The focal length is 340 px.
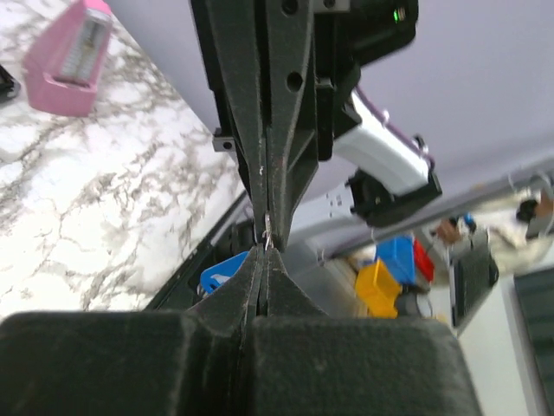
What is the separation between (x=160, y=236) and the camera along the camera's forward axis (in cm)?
65.0

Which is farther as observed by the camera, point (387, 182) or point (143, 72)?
point (143, 72)

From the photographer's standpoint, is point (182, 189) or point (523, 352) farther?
point (523, 352)

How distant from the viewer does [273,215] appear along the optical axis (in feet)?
0.520

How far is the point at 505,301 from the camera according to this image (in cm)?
241.0

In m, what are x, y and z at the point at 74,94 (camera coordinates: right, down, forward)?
(-0.347, -0.199, 0.569)

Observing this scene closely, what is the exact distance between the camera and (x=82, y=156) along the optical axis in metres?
0.596

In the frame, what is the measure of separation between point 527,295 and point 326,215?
8.230 feet

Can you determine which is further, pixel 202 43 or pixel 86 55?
pixel 86 55

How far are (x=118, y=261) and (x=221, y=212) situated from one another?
27.1cm

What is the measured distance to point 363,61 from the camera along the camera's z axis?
0.272 meters

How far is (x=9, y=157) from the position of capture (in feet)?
1.673

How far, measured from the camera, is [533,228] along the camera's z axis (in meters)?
0.640

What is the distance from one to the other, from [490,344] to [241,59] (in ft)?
8.923

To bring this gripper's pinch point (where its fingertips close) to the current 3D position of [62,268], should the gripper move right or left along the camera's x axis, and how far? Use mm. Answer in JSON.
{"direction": "left", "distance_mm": 321}

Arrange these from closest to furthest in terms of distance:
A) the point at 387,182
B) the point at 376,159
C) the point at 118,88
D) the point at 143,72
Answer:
the point at 376,159
the point at 387,182
the point at 118,88
the point at 143,72

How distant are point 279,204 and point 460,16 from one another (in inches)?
25.47

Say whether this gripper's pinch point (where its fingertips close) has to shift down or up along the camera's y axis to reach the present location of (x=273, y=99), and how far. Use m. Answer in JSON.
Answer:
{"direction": "up", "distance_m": 0.073}

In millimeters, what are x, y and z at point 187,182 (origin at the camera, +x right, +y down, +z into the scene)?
(-204, -66, 750)

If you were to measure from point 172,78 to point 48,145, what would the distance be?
38.7 centimetres

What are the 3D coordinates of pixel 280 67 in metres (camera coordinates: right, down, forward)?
(0.001, -0.069, 0.162)

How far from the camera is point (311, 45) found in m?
0.163

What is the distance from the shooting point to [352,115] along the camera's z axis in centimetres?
31.5

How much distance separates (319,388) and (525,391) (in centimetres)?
260.1

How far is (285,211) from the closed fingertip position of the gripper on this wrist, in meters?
0.025

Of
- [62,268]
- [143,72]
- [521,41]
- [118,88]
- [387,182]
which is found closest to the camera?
[387,182]

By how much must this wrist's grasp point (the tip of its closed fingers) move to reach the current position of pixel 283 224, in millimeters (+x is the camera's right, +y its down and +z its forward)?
(8, -13, 11)
